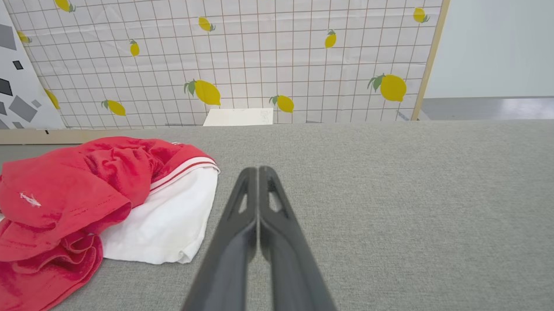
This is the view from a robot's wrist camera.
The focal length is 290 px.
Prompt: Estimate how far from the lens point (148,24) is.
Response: 78.6 cm

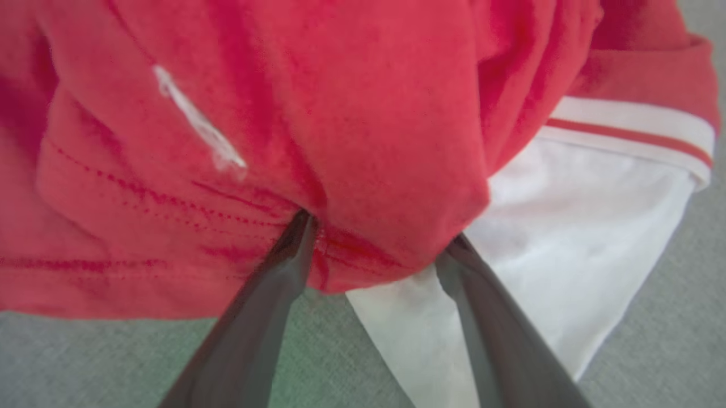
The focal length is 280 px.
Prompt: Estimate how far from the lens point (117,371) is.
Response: 7.9 cm

